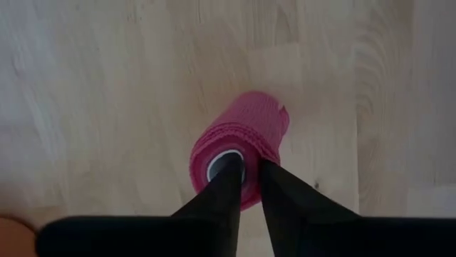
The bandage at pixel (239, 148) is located 1.4 cm from the end effector's fingertips.
